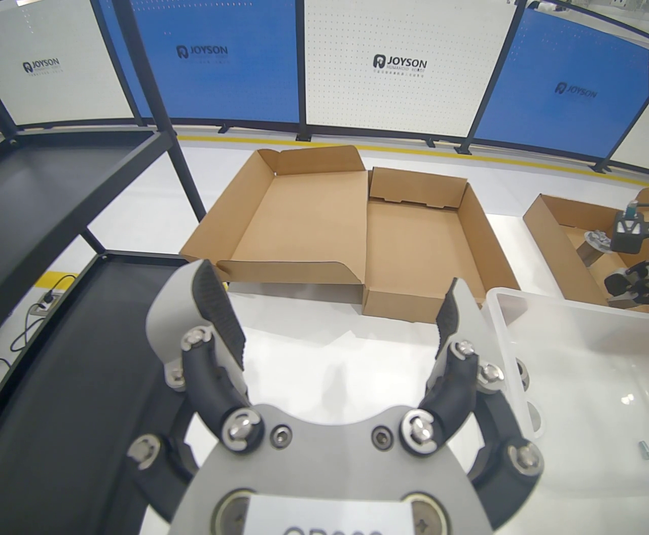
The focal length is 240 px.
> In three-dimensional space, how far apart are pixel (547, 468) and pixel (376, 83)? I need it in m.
2.247 m
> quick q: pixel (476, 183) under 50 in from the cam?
no
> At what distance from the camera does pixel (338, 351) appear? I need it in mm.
327 mm
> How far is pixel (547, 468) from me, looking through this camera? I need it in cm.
24.0 cm
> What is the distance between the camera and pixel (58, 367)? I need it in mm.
473 mm
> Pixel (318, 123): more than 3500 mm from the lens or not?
no
